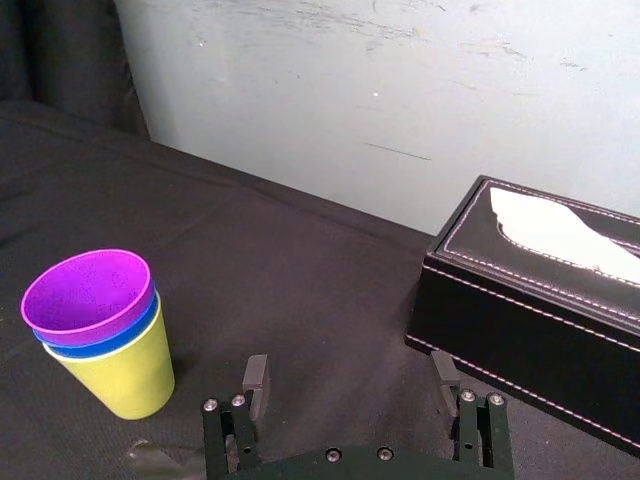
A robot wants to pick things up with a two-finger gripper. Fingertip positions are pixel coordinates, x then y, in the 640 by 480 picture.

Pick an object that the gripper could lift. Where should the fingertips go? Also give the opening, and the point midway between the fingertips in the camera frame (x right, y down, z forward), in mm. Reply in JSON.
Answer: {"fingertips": [[22, 361], [174, 289]], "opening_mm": 86, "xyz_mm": [-128, 45, 230]}

